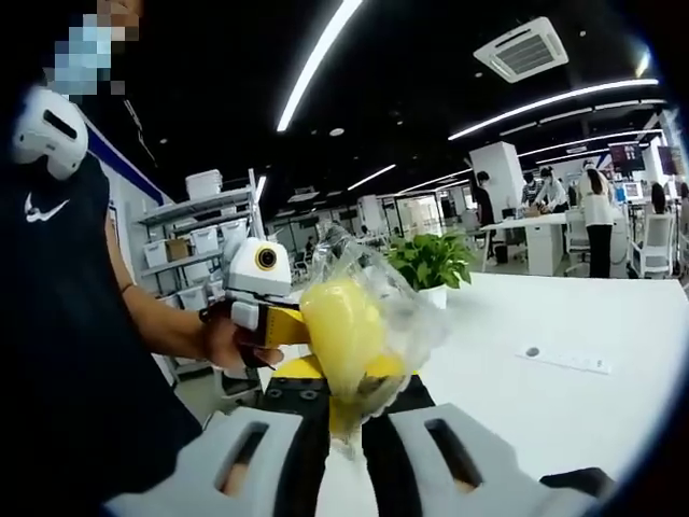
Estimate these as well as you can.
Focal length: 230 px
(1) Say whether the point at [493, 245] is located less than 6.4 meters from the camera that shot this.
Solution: Yes
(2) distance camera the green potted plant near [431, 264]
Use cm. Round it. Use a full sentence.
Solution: The z-distance from the camera to the green potted plant near [431, 264] is 74 centimeters.
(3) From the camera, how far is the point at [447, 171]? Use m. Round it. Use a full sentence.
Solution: From the lens, the point at [447, 171] is about 5.17 meters away.
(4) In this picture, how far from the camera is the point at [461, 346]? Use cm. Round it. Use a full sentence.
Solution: The estimated depth of the point at [461, 346] from the camera is 56 centimeters.
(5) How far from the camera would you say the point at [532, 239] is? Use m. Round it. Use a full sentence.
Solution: Looking through the camera, the point at [532, 239] is about 2.22 meters away.
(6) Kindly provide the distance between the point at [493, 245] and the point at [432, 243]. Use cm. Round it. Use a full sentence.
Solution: A string stretched from the point at [493, 245] to the point at [432, 243] would measure 368 centimeters.
